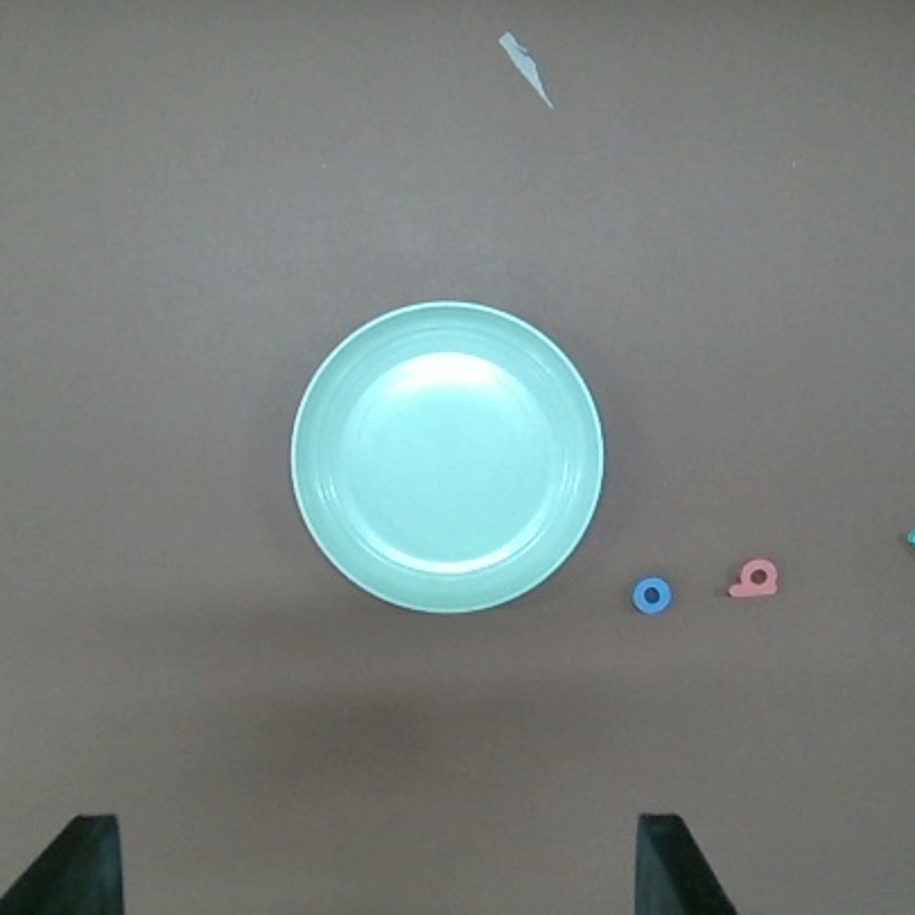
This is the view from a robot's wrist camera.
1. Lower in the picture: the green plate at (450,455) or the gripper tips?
the gripper tips
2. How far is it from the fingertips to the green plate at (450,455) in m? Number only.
0.42
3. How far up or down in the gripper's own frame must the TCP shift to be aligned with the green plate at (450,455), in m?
0.06 up
